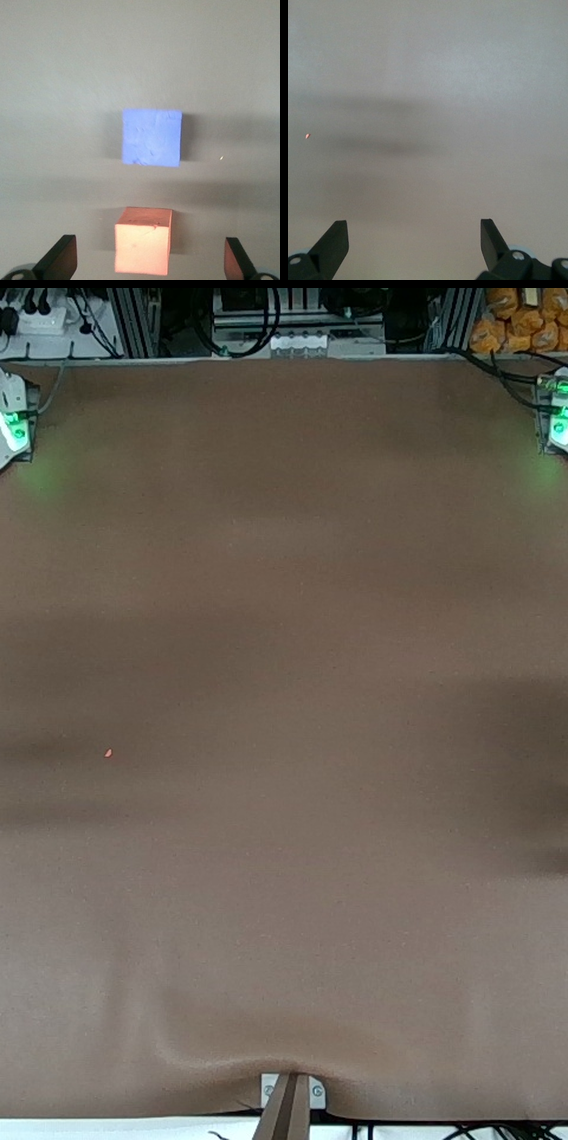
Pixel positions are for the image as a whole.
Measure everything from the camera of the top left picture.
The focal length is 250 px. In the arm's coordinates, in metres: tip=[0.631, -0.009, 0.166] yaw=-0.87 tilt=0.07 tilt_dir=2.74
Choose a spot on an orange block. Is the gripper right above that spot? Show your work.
Orange block: pixel (144, 239)
Where the gripper would land: (167, 188)
Offset right in the picture ≈ -0.024 m
Offset up in the picture ≈ -0.047 m
Picture right, in the arm's axes = (cos(yaw), sin(yaw)) = (cos(-0.87), sin(-0.87)) = (0.645, -0.764)
Picture up, in the arm's axes = (-sin(yaw), cos(yaw)) = (0.764, 0.645)
Move = offset right * picture right + offset up * picture up = -0.024 * (0.645, -0.764) + (-0.047) * (0.764, 0.645) = (-0.051, -0.012) m
Goal = tip + move = (0.631, -0.009) + (-0.051, -0.012) = (0.580, -0.021) m
Length of the move = sqrt((-0.051)^2 + (-0.012)^2) = 0.052 m
Lined up (within 0.02 m)? 0.052 >= 0.02, so no
